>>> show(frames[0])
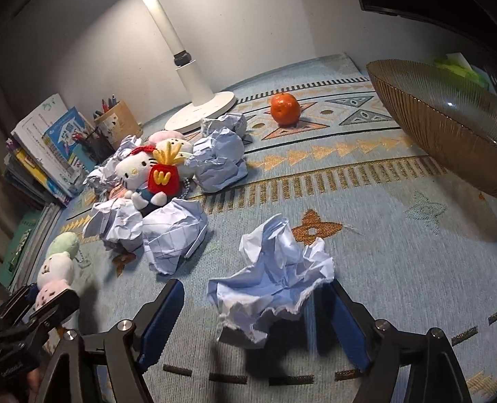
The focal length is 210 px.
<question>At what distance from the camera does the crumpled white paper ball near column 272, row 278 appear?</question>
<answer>Approximately 10.2cm.</answer>
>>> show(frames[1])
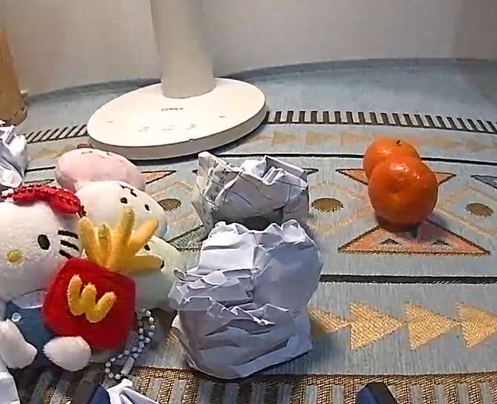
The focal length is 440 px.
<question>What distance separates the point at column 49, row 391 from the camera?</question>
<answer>Close to 16.5cm.</answer>
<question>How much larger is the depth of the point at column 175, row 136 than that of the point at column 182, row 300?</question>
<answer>Estimated 18.3cm.</answer>
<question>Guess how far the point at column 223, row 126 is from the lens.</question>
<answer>33.8cm, roughly.</answer>
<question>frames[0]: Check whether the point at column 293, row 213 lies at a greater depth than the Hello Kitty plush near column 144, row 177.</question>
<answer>nope</answer>
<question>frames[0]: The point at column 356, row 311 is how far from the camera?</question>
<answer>It's about 7.1cm away.</answer>
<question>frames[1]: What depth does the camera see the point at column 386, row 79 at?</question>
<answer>I'd estimate 43.5cm.</answer>
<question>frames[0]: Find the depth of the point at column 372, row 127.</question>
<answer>The depth is 21.8cm.</answer>
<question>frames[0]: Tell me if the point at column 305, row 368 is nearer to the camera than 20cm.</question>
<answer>yep</answer>
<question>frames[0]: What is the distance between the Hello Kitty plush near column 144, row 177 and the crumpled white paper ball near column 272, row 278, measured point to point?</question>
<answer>19.3cm</answer>
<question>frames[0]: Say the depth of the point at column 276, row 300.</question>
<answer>Depth: 9.3cm.</answer>
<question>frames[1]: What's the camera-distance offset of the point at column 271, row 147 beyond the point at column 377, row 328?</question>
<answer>Estimated 15.4cm.</answer>
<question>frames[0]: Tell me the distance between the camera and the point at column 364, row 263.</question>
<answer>Around 12.2cm.</answer>
